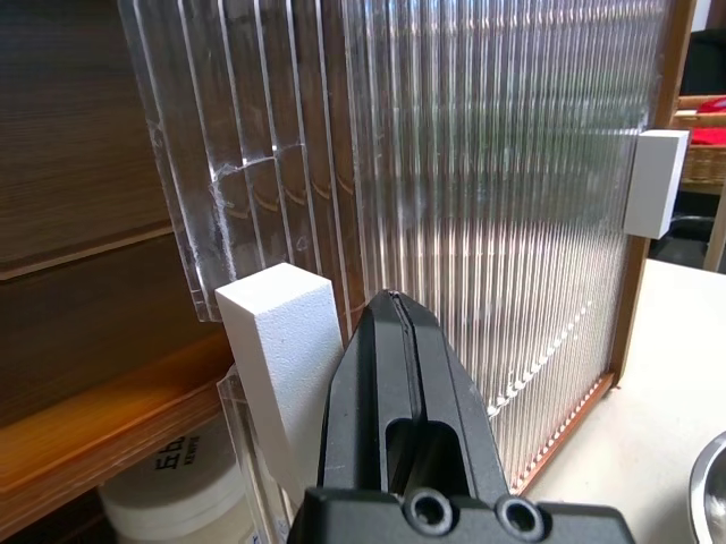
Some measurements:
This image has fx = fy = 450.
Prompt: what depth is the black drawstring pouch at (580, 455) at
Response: I can't answer that: there isn't a black drawstring pouch in the photo.

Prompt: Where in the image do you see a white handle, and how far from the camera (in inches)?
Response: (278, 340), 3.3 inches

